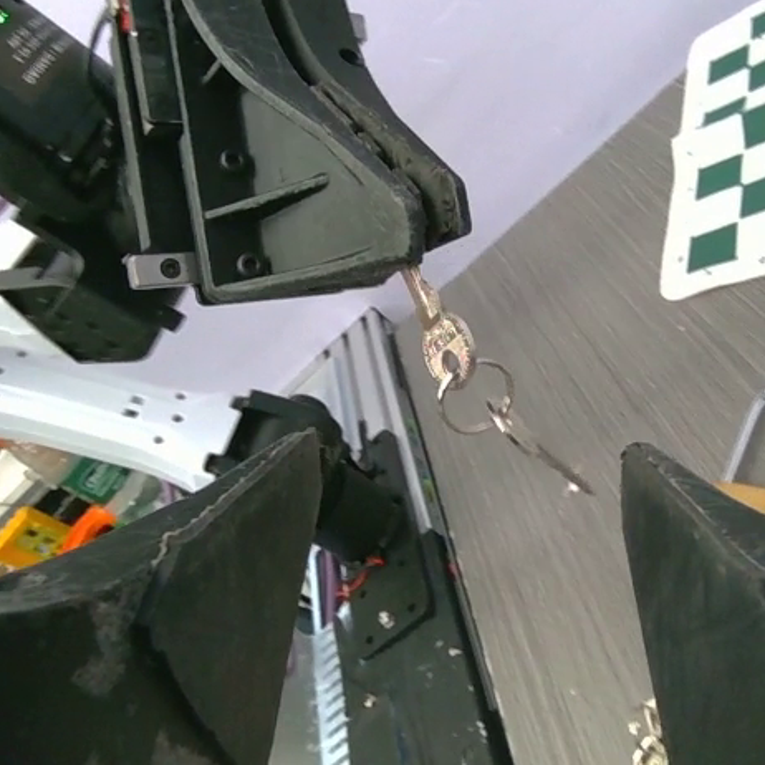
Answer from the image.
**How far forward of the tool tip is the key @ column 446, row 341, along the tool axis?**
2.6 cm

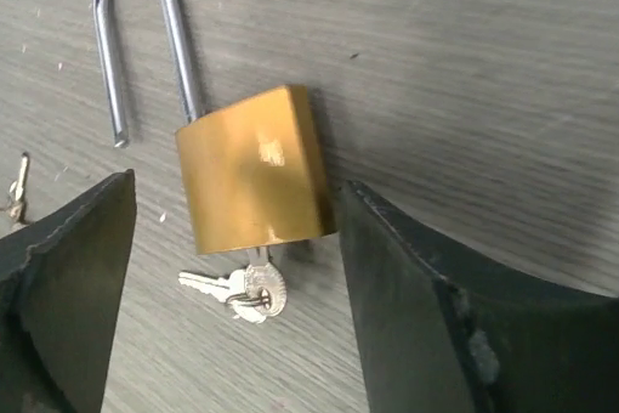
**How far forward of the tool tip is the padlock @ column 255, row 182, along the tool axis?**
0.7 cm

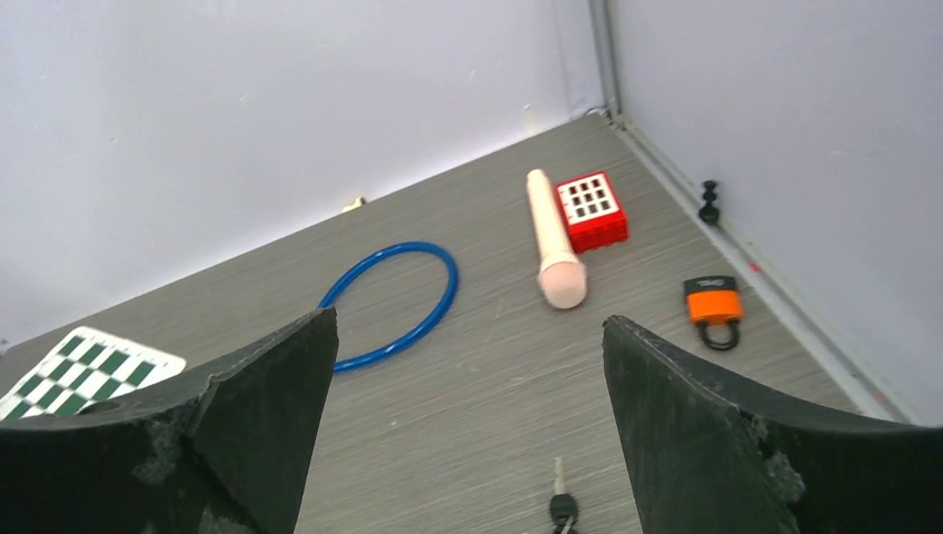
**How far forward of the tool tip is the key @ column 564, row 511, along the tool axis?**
0.9 cm

